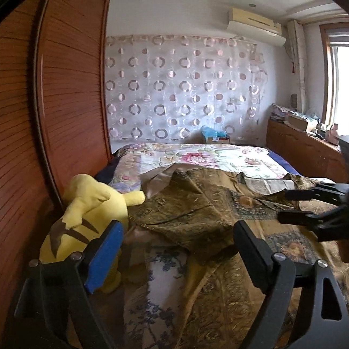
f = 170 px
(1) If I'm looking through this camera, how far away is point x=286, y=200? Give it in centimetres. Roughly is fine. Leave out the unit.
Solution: 32
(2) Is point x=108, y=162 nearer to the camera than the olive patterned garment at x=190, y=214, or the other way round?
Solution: olive patterned garment at x=190, y=214
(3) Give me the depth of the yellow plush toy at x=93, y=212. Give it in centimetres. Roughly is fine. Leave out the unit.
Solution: 42
